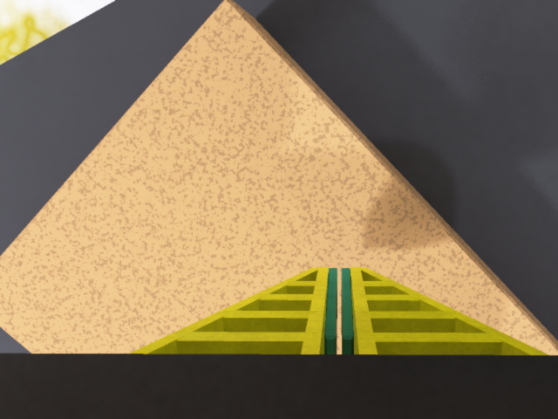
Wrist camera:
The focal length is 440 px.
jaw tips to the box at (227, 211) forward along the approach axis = 0.7 inches
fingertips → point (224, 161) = 1.8 inches
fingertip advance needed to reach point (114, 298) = 0.7 inches
